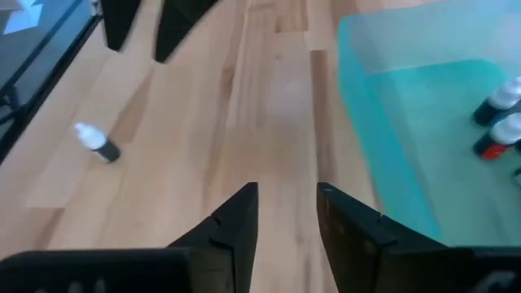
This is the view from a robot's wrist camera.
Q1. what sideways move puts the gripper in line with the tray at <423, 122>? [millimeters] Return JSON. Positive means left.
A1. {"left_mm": -138}

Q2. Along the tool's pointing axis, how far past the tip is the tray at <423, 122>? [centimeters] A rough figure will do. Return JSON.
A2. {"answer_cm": 14}

